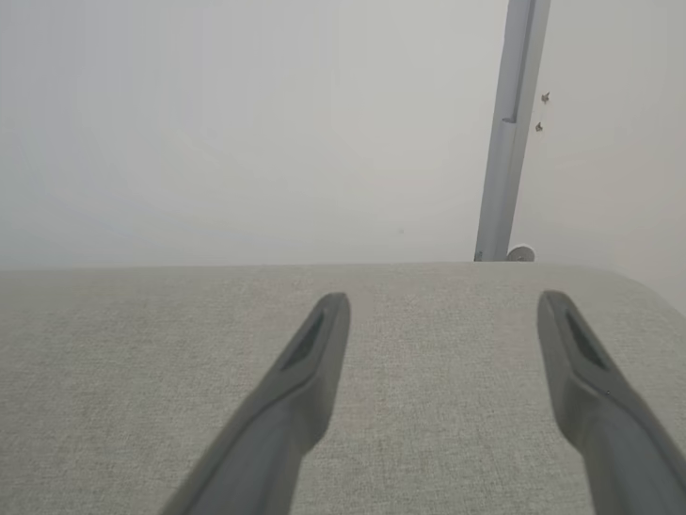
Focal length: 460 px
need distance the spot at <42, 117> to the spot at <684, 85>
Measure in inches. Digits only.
31.2
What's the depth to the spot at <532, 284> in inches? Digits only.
16.1
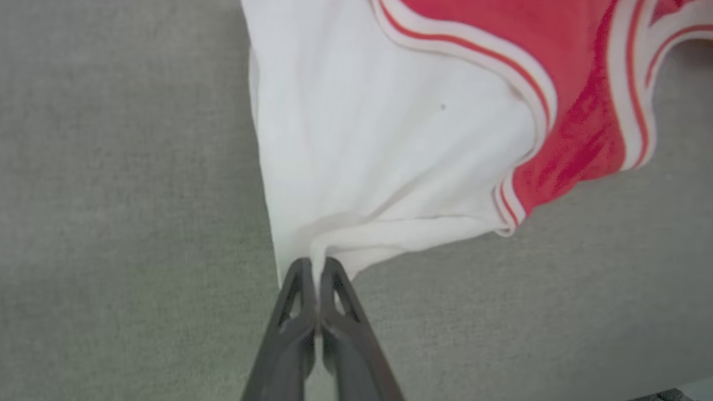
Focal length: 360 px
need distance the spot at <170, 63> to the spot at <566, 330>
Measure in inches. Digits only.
9.8
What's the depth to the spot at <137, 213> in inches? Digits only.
6.2
